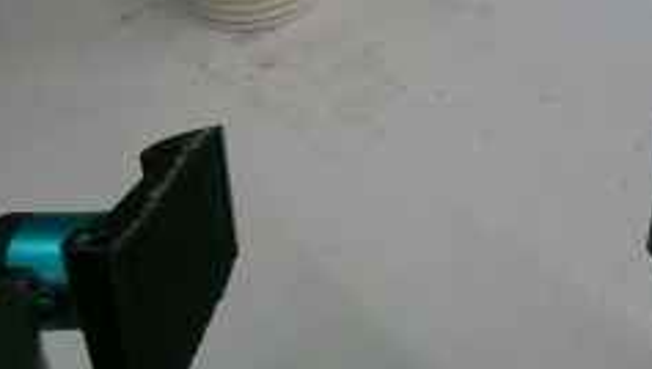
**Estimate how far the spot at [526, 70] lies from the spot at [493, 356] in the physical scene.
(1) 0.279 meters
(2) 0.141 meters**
(2)

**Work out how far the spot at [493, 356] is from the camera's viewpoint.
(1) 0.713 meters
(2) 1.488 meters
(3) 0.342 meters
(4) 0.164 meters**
(4)

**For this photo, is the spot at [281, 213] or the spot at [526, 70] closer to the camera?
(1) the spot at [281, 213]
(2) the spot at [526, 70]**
(1)

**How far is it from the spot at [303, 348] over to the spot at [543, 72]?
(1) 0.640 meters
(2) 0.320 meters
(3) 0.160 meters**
(3)

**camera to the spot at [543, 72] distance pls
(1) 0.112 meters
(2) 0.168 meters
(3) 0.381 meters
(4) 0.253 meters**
(4)

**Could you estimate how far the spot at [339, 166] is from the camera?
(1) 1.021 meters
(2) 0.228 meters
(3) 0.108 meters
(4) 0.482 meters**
(2)

